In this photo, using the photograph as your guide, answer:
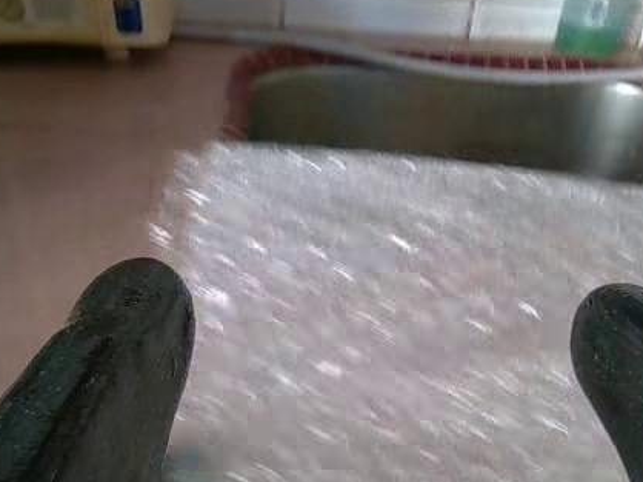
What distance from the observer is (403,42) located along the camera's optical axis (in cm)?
62.1

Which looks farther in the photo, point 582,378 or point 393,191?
point 393,191

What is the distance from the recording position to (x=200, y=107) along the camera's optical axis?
43.4cm

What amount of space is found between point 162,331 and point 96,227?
0.227 metres

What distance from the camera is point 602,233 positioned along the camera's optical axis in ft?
0.842

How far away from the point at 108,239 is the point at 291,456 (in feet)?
0.531

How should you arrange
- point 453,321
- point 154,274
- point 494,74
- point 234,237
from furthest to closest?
1. point 494,74
2. point 234,237
3. point 453,321
4. point 154,274

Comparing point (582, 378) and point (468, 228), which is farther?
point (468, 228)

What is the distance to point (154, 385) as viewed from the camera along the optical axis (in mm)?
83

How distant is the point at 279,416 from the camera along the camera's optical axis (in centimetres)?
17.8

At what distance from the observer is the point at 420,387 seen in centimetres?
18.7

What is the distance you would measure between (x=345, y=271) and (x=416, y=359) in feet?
0.149

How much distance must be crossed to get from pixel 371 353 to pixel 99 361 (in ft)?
0.442

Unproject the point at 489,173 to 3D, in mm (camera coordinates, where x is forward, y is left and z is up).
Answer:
(282, -77, 31)

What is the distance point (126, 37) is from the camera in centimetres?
46.3

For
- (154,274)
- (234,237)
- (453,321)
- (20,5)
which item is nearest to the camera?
(154,274)

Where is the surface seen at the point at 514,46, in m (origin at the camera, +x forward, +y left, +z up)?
(0.633, -0.199, 0.199)

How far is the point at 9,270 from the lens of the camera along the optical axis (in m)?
0.266

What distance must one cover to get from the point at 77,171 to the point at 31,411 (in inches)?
11.93

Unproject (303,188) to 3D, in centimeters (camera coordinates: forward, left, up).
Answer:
(25.8, 0.7, 2.1)

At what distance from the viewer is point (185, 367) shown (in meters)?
0.100

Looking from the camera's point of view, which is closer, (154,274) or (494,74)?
(154,274)

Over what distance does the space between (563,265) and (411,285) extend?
0.213ft
